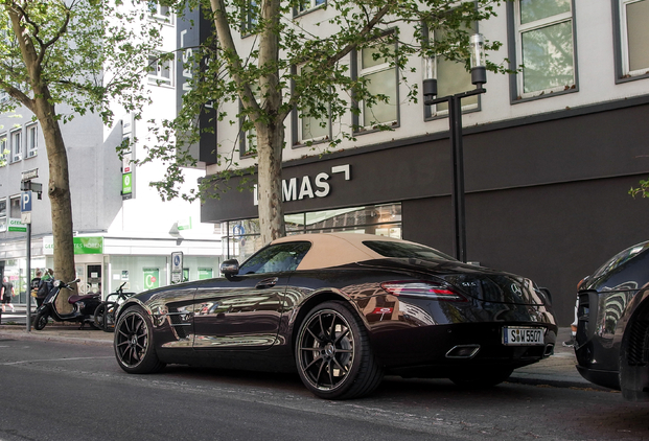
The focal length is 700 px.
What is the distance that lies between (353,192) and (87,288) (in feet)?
70.7

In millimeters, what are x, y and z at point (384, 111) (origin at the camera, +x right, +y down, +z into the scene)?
(1400, -2568, 16419)

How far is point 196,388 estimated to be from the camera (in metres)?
6.20

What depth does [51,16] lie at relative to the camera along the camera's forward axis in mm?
19860

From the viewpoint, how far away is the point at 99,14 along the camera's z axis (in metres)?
20.2

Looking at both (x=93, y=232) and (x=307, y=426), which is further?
(x=93, y=232)

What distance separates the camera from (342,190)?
16.7 m

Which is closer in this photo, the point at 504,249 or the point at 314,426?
the point at 314,426

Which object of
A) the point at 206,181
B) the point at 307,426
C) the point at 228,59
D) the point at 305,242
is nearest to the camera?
the point at 307,426

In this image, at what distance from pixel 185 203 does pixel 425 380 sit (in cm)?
3035

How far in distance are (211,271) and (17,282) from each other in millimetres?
9808

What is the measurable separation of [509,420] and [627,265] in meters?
1.34

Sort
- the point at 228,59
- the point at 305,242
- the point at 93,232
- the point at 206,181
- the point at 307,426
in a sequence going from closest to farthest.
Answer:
the point at 307,426
the point at 305,242
the point at 228,59
the point at 206,181
the point at 93,232

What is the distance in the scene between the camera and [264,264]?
6422 millimetres

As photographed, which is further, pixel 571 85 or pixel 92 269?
pixel 92 269

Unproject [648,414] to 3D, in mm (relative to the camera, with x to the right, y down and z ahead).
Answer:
(2227, 1332, 4804)

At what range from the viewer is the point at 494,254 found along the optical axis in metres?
13.8

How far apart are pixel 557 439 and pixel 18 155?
37.0m

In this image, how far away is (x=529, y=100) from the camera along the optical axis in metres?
13.4

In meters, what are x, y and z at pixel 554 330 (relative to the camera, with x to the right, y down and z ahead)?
(1.83, 0.88, 5.56)

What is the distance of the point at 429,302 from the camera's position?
4970mm

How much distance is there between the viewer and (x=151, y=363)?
714cm

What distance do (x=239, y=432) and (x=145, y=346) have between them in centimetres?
316
